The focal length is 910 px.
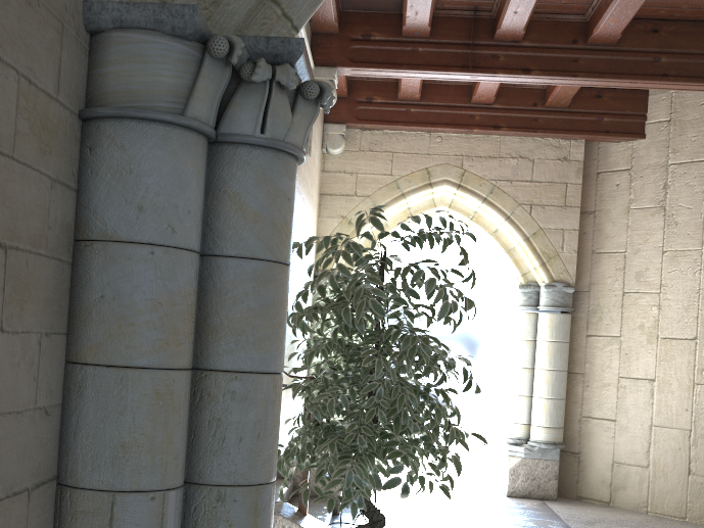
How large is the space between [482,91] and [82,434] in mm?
5913

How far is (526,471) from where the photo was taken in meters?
7.29

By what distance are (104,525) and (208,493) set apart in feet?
0.77

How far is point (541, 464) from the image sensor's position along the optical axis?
7288 millimetres

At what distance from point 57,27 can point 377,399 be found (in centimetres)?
167

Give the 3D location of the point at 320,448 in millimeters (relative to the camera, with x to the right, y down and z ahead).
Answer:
(-108, 632, 3054)

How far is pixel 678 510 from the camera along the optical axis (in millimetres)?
6789

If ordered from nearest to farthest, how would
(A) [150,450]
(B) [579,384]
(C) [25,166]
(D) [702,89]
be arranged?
(C) [25,166]
(A) [150,450]
(D) [702,89]
(B) [579,384]

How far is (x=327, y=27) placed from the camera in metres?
5.92

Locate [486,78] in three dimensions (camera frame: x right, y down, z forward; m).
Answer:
(0.87, -1.20, 6.06)

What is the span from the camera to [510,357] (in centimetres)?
926

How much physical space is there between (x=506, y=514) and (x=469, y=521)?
51cm

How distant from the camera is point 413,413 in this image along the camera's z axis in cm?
315

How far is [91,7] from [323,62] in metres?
4.39

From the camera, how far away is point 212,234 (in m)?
1.83

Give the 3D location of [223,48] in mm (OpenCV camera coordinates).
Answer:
(-248, -412, 1771)

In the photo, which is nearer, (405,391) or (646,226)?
(405,391)

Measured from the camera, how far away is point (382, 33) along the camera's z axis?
6.02 meters

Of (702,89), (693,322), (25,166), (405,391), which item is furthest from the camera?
(693,322)

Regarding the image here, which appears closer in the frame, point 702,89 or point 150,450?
point 150,450

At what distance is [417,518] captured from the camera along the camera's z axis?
19.8ft

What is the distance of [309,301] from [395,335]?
4.23 metres
